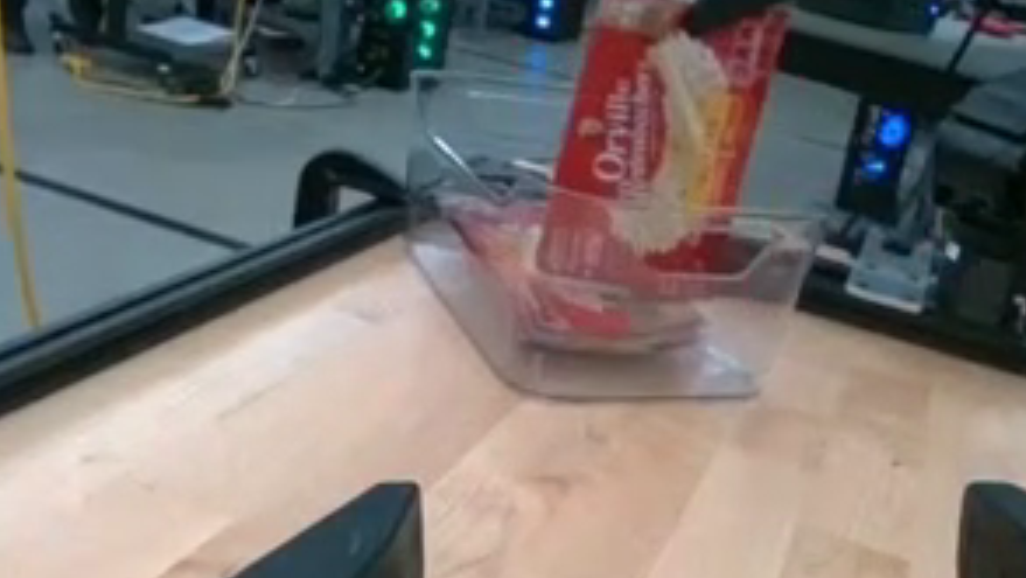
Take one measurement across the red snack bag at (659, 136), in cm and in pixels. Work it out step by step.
Real span ≈ 12.4 cm
Endpoints: (621, 283), (686, 36)
Apparent span = √((686 - 621)² + (283 - 36)²) = 255 px
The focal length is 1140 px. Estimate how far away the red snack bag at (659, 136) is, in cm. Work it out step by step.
Distance = focal length · real span / apparent span = 1140 · 12.4 / 255 = 55.4 cm
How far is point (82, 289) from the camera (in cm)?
263.7
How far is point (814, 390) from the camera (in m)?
0.627
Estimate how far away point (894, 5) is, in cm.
116.7
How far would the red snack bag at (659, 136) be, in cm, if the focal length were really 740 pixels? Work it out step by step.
Distance = focal length · real span / apparent span = 740 · 12.4 / 255 = 36.0 cm
